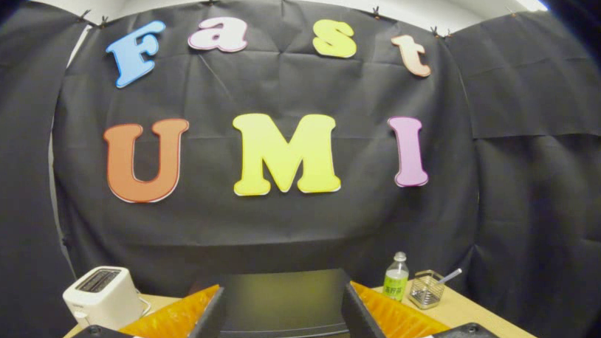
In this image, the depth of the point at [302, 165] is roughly 757 mm.
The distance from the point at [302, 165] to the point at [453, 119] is 783 mm.
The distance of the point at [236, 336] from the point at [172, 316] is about 235 mm.
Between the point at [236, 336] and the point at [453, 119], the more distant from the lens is the point at [453, 119].
